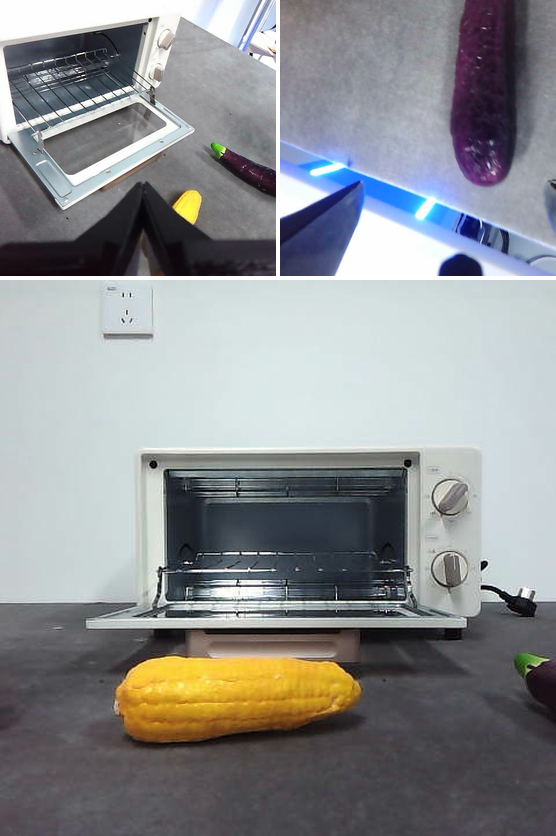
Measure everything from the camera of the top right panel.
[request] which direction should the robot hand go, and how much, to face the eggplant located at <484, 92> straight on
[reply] Shift 1.8 centimeters right and 4.0 centimeters up.
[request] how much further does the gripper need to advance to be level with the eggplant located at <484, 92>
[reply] Around 4.9 centimeters forward.
